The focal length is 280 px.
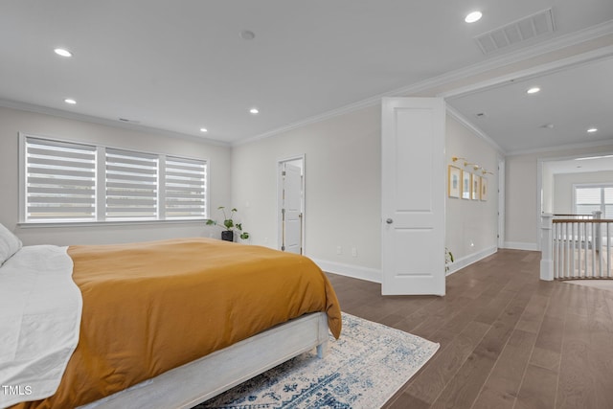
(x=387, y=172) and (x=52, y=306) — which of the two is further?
(x=387, y=172)

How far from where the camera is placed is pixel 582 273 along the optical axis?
4.40 meters

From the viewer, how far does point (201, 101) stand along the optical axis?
4.06 m

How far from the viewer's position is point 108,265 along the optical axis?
5.54 feet

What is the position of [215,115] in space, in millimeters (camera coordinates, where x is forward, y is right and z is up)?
(4660, -1526, 1486)

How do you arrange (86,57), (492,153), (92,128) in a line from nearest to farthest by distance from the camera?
(86,57) < (92,128) < (492,153)

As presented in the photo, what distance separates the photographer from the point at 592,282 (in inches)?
155

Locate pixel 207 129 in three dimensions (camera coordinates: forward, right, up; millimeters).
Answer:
(5469, -1941, 1463)

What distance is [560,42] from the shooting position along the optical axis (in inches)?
100

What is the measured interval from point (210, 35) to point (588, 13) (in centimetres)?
313

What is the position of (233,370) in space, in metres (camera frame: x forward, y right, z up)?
(1.49, -0.39, -0.89)

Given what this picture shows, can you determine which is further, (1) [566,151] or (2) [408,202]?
(1) [566,151]

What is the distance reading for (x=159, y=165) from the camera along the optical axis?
546cm

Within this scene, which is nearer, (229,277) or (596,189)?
(229,277)

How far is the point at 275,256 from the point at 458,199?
3.89m

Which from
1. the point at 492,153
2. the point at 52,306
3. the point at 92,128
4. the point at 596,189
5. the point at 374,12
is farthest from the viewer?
the point at 596,189

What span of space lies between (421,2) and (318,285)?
2.26 m

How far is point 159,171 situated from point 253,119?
2.20 metres

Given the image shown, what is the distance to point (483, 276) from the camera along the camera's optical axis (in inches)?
166

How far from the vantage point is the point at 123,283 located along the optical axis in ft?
4.12

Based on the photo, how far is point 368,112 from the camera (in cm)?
408

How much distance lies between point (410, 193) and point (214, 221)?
14.2ft

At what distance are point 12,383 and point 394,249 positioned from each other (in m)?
3.19
